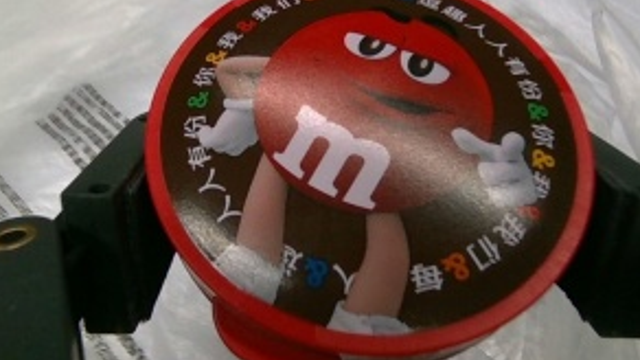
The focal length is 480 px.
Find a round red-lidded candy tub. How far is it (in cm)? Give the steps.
Pixel: (369, 163)
Edges: (184, 260), (555, 66)
Size in pixels = √((555 - 184)² + (260 - 66)²) = 419 px
Actual size ≈ 6.7 cm
Depth = focal length · actual size / size in pixels = 480 · 6.7 / 419 = 7.7 cm
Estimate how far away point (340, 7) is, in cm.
8.7
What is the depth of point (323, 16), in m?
0.086
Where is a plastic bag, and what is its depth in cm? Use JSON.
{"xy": [49, 20], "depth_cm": 18.4}
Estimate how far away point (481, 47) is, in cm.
8.2
